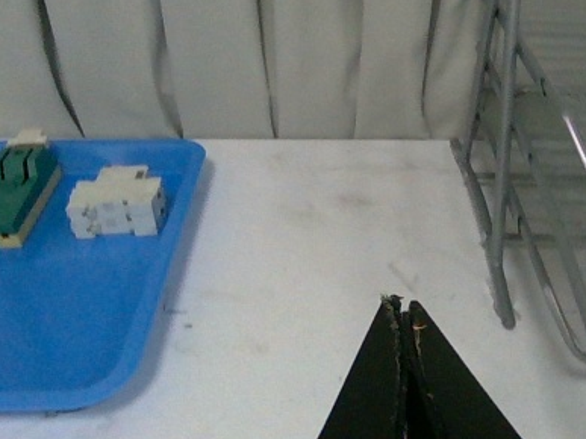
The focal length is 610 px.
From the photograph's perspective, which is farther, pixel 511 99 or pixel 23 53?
pixel 23 53

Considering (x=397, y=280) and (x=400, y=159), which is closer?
(x=397, y=280)

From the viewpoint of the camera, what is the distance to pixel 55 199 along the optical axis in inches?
24.26

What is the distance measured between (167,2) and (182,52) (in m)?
0.054

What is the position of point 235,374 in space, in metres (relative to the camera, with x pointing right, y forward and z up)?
(-0.039, 0.435, -0.108)

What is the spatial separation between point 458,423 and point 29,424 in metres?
0.401

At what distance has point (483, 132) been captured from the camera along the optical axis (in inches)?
25.82

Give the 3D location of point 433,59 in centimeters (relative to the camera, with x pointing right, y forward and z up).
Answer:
(14.5, 60.3, 16.4)

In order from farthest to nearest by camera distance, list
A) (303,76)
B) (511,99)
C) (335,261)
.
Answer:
(303,76) → (335,261) → (511,99)

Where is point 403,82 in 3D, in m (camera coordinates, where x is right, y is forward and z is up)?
(0.116, 0.618, 0.143)

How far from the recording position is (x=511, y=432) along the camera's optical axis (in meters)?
0.071

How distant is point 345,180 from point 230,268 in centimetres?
17.3

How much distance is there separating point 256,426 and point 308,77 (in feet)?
1.205

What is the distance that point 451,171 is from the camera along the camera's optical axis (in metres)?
0.636

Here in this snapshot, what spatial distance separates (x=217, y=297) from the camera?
19.66 inches

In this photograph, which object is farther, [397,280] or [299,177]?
[299,177]

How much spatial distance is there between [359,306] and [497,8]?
304mm

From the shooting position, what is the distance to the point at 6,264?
0.540 meters

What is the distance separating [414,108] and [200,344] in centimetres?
34.7

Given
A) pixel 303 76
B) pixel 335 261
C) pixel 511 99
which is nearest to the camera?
pixel 511 99

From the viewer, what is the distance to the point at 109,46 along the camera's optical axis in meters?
0.619

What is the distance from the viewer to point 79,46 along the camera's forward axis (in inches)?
24.47

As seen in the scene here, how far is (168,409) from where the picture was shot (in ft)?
1.359
